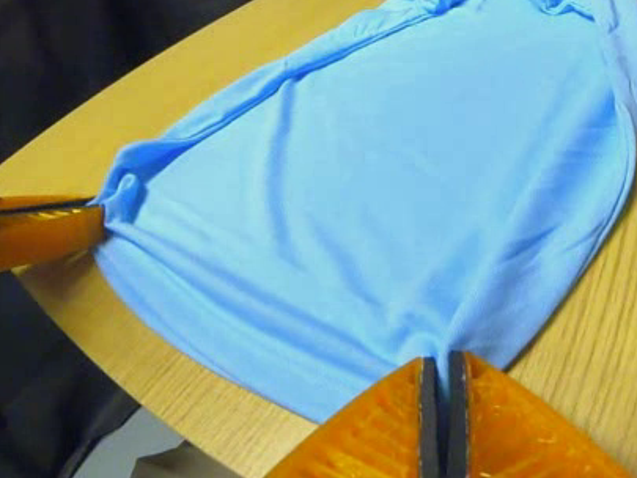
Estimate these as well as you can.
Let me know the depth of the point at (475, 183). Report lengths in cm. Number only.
22.3
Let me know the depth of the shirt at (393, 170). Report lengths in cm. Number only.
25.5
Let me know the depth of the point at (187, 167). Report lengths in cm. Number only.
34.4
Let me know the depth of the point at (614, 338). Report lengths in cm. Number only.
14.0
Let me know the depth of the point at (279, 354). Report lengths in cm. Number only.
19.4
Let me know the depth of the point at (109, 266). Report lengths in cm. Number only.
28.4
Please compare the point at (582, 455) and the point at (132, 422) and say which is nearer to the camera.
point at (582, 455)
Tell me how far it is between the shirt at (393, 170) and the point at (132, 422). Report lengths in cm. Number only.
112.8
